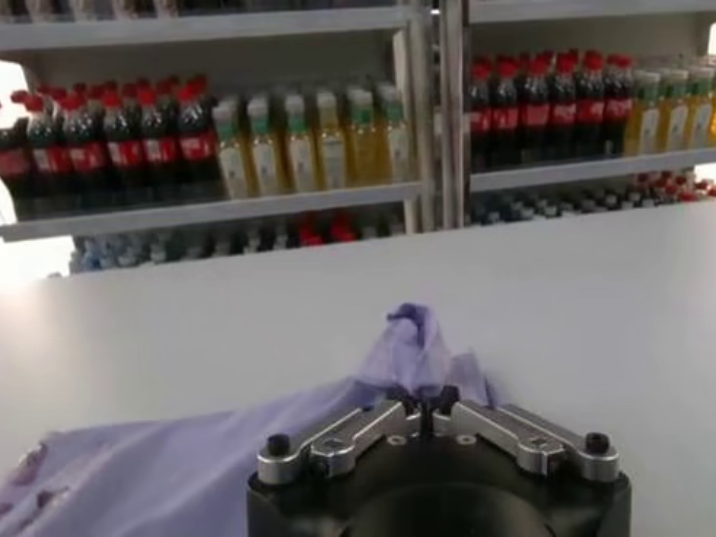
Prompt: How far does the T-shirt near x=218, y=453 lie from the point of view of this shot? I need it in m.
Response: 0.284m

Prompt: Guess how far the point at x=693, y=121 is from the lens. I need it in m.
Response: 1.116m

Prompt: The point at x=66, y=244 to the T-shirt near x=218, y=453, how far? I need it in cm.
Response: 149.8cm

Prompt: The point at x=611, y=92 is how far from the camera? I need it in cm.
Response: 108.4cm

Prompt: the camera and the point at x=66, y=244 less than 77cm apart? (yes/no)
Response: no

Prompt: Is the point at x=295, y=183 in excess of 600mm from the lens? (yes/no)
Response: yes

